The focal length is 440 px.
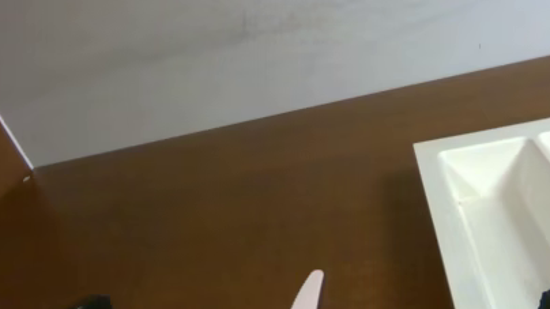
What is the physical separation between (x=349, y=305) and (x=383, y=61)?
14.19 inches

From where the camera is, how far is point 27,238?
1.757 ft

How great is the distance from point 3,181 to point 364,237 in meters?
0.563

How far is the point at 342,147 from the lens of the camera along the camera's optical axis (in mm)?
495

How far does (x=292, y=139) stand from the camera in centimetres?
54.9

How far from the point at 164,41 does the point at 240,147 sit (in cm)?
17.3

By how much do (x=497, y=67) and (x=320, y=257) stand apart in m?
0.376

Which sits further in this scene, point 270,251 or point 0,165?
point 0,165

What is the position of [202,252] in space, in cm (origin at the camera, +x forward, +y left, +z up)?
(41.0, 6.5, -8.9)

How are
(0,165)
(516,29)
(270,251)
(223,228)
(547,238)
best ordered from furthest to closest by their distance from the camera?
(0,165)
(516,29)
(223,228)
(270,251)
(547,238)

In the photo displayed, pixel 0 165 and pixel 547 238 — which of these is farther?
pixel 0 165

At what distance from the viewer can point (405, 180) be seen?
406 millimetres

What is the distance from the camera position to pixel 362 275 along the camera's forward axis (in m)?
0.324

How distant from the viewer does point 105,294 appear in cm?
40.3

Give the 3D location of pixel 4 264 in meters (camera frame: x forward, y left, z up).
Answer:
(0.503, 0.284, -0.117)

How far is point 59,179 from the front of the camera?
664mm

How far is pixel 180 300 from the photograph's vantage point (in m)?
0.366

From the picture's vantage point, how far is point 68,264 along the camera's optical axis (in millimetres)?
463

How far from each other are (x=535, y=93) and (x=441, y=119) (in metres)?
0.109

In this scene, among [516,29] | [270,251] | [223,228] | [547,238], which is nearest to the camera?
[547,238]

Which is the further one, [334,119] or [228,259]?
[334,119]

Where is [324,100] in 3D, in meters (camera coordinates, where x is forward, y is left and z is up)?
(0.606, -0.069, 0.075)

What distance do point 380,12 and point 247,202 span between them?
0.943 ft
